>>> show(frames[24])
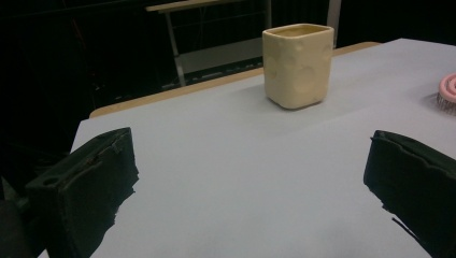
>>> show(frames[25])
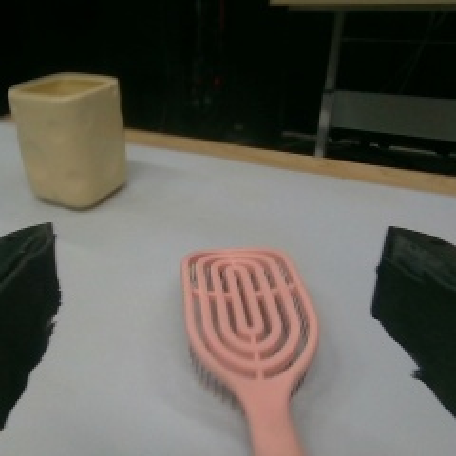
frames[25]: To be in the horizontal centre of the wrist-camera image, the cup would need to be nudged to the right.
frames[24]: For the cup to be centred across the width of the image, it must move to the left.
